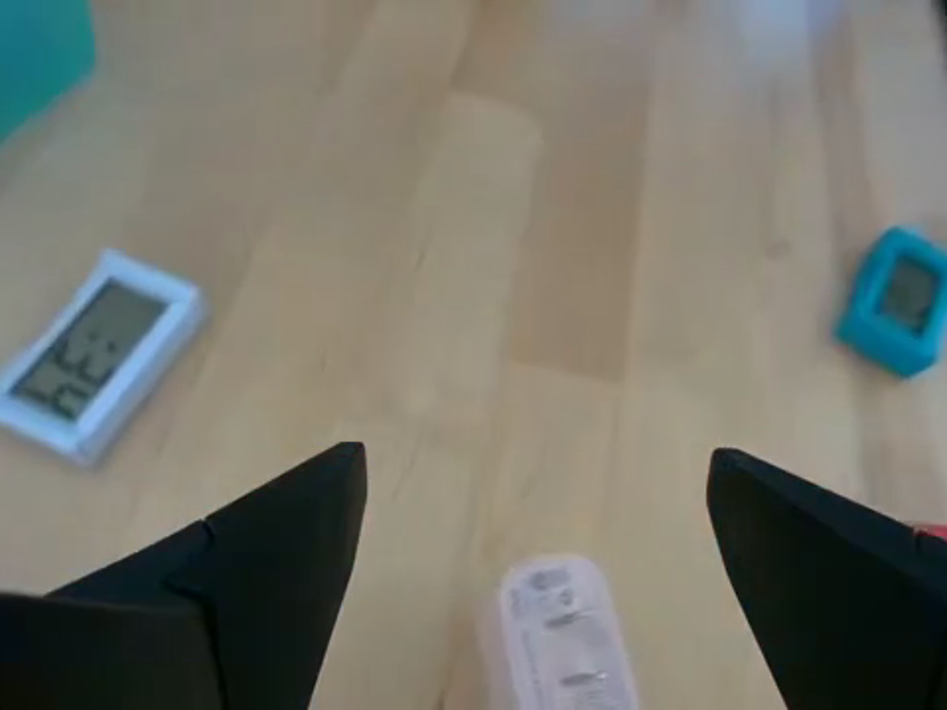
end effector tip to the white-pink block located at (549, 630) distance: 6 cm
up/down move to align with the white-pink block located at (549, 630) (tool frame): 5 cm down
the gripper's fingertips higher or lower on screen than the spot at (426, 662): higher
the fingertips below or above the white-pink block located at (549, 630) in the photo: above
